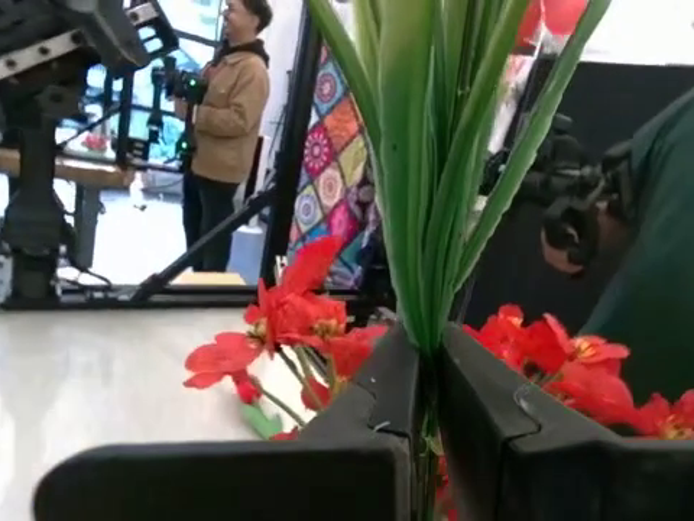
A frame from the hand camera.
Of the spot at pixel (x=346, y=213) and the spot at pixel (x=178, y=356), which sits deeper in the scene? Answer in JSON.
=> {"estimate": "spot at pixel (x=346, y=213)"}
From where this photo was taken, how far away is the spot at pixel (x=9, y=295)? Report lengths in mm. Answer in JSON.
=> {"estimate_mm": 714}
how far is it the spot at pixel (x=479, y=123) to the spot at pixel (x=346, y=213)
Report lengths in mm. Answer in JSON.
=> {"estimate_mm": 3381}
Depth reading at the spot at pixel (x=479, y=123)? Report lengths in mm. Answer in JSON.
=> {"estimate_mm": 85}
The spot at pixel (x=613, y=65) closer than 3000 millimeters to the lens? Answer in JSON.
=> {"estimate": true}
